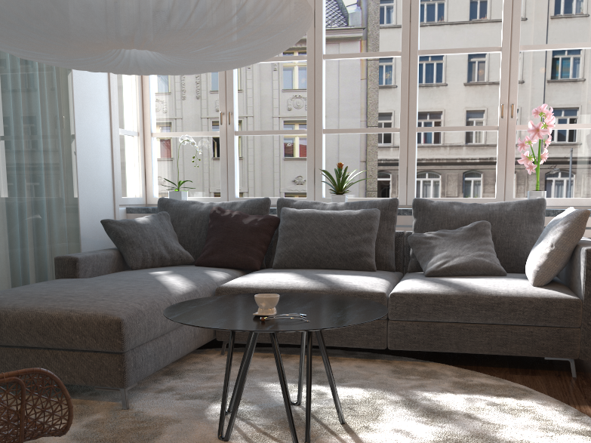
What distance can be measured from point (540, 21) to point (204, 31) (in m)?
57.6

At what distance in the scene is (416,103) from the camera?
485 centimetres

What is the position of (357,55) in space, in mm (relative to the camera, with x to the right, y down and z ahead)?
(449, -1189, 4961)

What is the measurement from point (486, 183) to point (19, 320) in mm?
56588

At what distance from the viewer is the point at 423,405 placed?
2.76 meters

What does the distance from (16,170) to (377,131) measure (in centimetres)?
245

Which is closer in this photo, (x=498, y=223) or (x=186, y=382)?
(x=186, y=382)

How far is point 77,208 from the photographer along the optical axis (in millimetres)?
4486

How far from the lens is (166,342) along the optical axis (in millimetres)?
3114

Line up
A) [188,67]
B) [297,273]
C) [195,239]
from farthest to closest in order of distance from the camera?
[195,239] > [297,273] > [188,67]

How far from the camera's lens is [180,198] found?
16.7 feet

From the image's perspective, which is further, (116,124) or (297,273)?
(116,124)

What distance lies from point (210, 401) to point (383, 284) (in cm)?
123

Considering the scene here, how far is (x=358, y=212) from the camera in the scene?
14.0ft

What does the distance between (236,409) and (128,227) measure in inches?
87.9

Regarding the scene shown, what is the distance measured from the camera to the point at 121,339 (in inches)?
107

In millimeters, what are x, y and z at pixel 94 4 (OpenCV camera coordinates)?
(-644, -690, 2256)

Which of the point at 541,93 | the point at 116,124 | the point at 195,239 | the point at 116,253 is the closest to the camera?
the point at 116,253

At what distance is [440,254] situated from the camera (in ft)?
12.7

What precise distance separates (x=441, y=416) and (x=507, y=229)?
1.75m

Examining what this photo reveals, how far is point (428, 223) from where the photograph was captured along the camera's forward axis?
4210mm

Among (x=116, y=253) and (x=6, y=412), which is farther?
(x=116, y=253)

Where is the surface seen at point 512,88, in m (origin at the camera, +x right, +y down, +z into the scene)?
(1.50, -0.91, 4.69)
